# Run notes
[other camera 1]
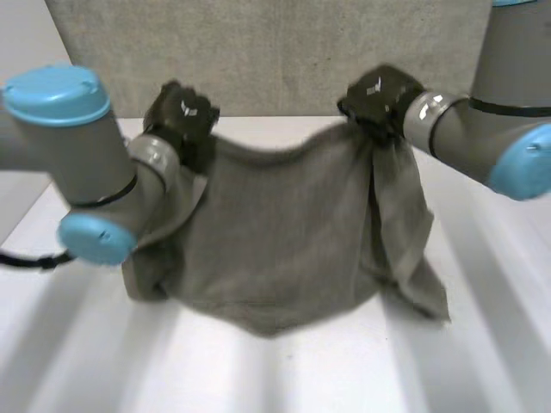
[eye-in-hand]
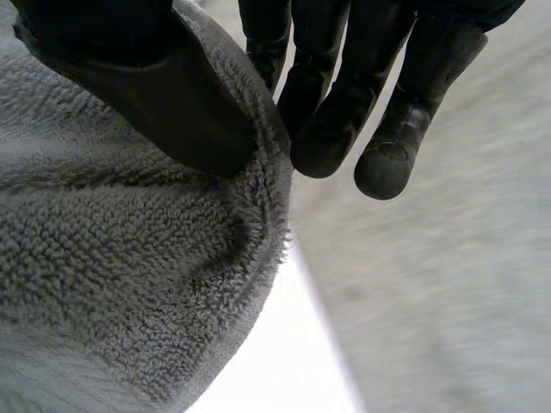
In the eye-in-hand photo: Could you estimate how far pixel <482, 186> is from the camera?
19.0 inches

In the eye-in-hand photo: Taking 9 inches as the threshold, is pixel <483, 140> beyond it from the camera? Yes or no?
Yes

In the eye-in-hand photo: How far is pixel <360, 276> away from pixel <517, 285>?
8.5 inches

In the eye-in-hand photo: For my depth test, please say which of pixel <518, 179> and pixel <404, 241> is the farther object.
Pixel <404, 241>

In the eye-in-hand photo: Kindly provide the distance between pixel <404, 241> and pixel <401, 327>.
5.3 inches

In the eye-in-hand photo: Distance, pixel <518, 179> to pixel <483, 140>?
2.9 inches

